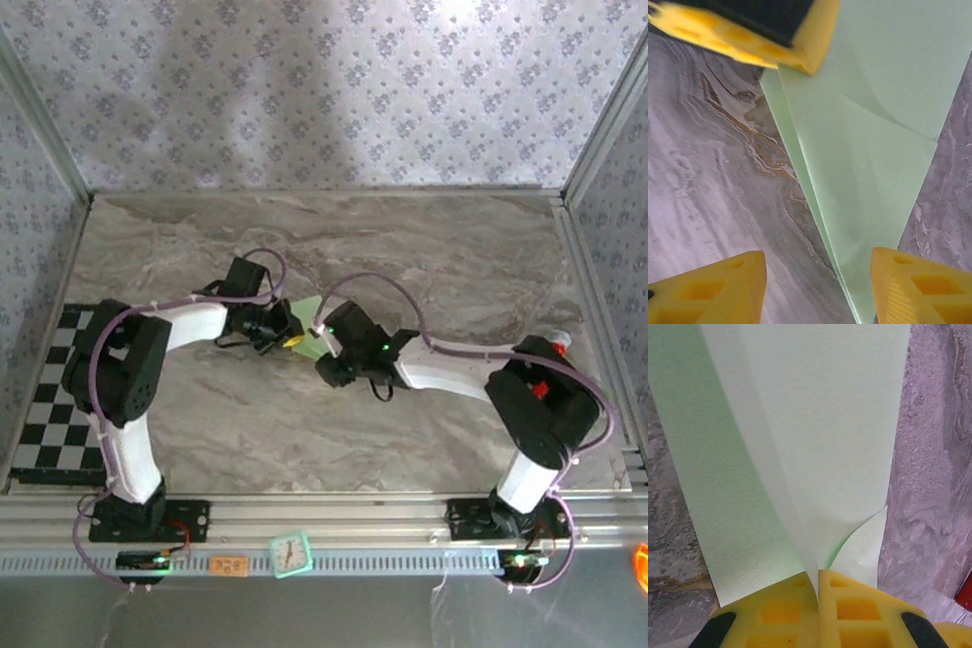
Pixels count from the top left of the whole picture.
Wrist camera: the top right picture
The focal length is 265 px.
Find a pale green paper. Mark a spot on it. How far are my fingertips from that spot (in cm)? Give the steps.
Where the fingertips would meet: pixel (819, 262), depth ~ 9.3 cm
Pale green paper: pixel (869, 135), depth ~ 13.5 cm
Ahead = object depth - fingertip depth = 13.5 - 9.3 = 4.2 cm
Right of the fingertips ~ 2.6 cm
Down from the fingertips ~ -4.9 cm
Distance = sqrt(ahead**2 + right**2 + down**2) = sqrt(4.2**2 + 2.6**2 + (-4.9)**2) = 7.0 cm
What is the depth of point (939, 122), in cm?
13.6
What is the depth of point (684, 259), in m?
0.126
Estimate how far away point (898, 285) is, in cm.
6.6
